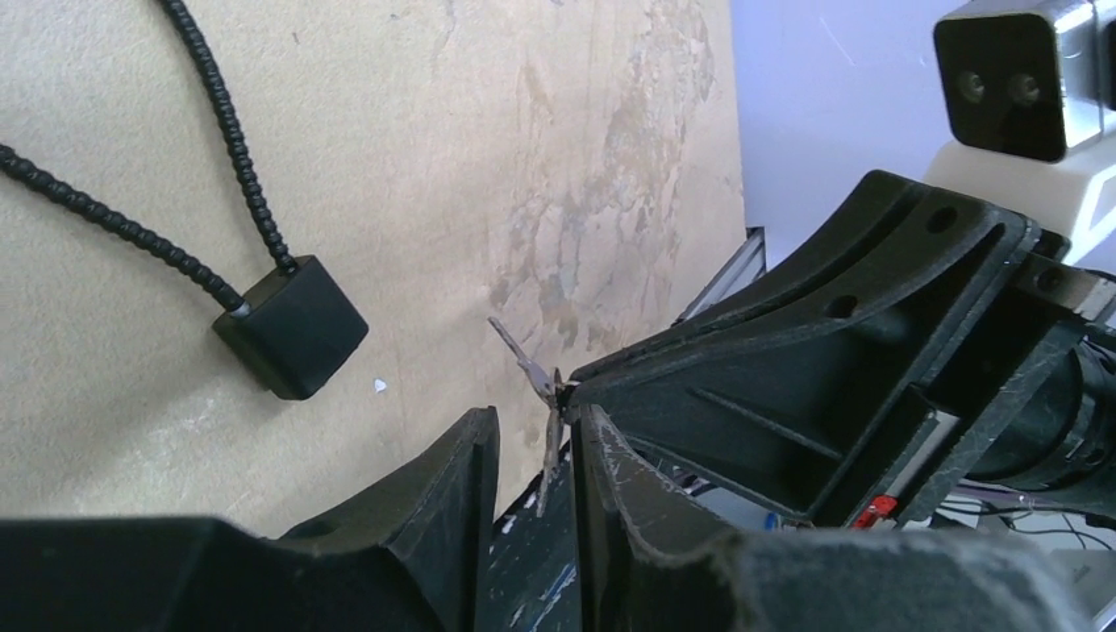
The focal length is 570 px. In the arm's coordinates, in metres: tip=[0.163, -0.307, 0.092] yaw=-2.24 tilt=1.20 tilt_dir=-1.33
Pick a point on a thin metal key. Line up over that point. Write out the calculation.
Thin metal key: pixel (548, 395)
Spot straight below the gripper: (328, 392)
Offset right in the image ~ 0.016 m
Offset up in the image ~ 0.004 m
Image right, in the arm's axes = (cos(yaw), sin(yaw)) = (cos(-2.24), sin(-2.24)) = (-0.620, -0.784)
Image up, in the arm's axes = (-sin(yaw), cos(yaw)) = (0.784, -0.620)
Move = offset right * image right + offset up * image up = 0.016 * (-0.620, -0.784) + 0.004 * (0.784, -0.620) = (-0.007, -0.015) m
Target = tip + move = (0.163, -0.307) + (-0.007, -0.015) = (0.156, -0.322) m
Length of the move = sqrt((-0.007)**2 + (-0.015)**2) = 0.017 m
Lined up before moving (within 0.02 m)? 0.017 < 0.02, so yes
